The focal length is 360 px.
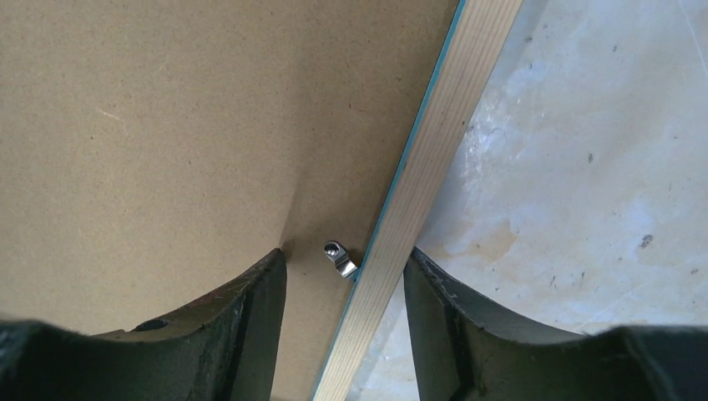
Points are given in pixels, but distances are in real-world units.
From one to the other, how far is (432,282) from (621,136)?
0.09 metres

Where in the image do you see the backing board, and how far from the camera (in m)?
[184,125], 0.137 m

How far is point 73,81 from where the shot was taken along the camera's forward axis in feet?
0.44

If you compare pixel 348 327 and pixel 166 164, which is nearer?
pixel 166 164

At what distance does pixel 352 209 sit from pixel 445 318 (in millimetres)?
70

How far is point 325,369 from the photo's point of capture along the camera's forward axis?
0.598 feet

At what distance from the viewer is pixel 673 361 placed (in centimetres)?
3.1

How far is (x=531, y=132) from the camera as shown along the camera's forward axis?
0.13m

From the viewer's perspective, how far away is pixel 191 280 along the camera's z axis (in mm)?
170

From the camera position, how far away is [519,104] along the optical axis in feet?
0.41

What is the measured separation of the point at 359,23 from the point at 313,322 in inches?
5.16

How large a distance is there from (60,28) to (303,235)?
0.11m

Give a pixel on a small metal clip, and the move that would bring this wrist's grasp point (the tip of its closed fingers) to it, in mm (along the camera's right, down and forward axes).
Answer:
(341, 257), offset (-2, 3, 4)

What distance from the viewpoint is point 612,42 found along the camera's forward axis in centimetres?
11.2

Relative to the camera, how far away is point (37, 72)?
0.438 ft

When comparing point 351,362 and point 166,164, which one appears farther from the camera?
point 351,362

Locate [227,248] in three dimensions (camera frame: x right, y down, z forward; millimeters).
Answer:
(-56, 20, 160)

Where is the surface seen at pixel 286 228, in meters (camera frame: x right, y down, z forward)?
(-0.028, 0.011, 0.152)
